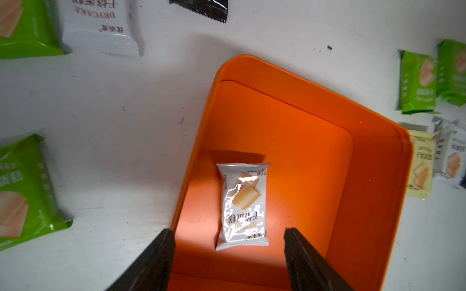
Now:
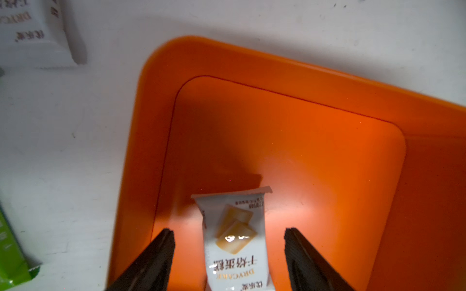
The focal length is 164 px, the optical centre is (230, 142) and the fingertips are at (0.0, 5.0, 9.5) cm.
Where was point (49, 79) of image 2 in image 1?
[112, 62]
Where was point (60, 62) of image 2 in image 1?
[126, 52]
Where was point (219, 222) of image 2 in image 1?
[235, 185]
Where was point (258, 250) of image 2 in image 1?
[260, 208]
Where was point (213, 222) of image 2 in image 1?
[231, 184]
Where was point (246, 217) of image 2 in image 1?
[254, 182]
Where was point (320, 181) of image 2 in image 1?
[301, 163]
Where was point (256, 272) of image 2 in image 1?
[257, 225]
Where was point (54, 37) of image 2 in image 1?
[130, 33]
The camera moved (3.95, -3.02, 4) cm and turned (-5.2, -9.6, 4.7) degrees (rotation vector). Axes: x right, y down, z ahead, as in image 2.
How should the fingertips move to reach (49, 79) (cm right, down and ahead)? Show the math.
Match in image 1: (112, 62)
Lens distortion: small
Corrected for the turn = (112, 62) rotated by (5.2, 9.6, -4.7) degrees = (139, 61)
Disparity in x = 139 − 49 = 90 px
Pixels from centre = 139 − 230 = -91 px
Depth = (focal length × move right − pixels from centre × move ahead) ÷ disparity = (164 × 3.95 − (-91) × 4) ÷ 90 = (647.8 − (-364)) ÷ 90 = 1011.8 ÷ 90 = 11.2 cm
Right of the camera ≈ -12.5 cm
Down from the camera ≈ -4.1 cm
From the fingertips = (right, down, depth) − fingertips = (-12.5, -4.1, 11.2) − (0.0, 5.0, 9.5) = (-12.5, -9.1, 1.7) cm
Would closing now pinch that exact spot? no
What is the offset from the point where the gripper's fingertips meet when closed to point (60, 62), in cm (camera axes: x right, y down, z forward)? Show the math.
Match in image 1: (126, 52)
Lens distortion: small
Corrected for the turn = (126, 52) rotated by (5.2, 9.6, -4.7) degrees = (150, 49)
Disparity in x = 150 − 60 = 90 px
Pixels from centre = 150 − 230 = -80 px
Depth = (focal length × move right − pixels from centre × move ahead) ÷ disparity = (164 × 3.95 − (-80) × 4) ÷ 90 = (647.8 − (-320)) ÷ 90 = 967.8 ÷ 90 = 10.8 cm
Right of the camera ≈ -11.3 cm
Down from the camera ≈ -5.0 cm
From the fingertips = (right, down, depth) − fingertips = (-11.3, -5.0, 10.8) − (0.0, 5.0, 9.5) = (-11.3, -10.0, 1.3) cm
Would closing now pinch that exact spot? no
